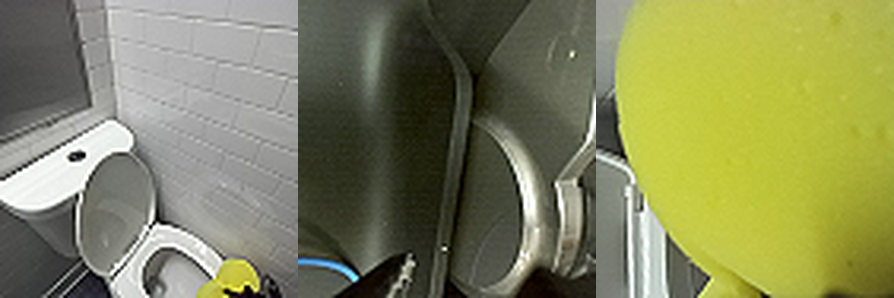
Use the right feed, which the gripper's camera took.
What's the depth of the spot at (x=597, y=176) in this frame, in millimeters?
428 mm

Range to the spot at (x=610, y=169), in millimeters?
435 mm

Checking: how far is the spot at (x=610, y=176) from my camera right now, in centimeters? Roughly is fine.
43 cm

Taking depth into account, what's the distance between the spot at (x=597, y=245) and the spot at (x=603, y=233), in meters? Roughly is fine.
0.02 m

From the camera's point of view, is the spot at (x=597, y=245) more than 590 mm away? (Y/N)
N

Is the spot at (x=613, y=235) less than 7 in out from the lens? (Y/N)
N

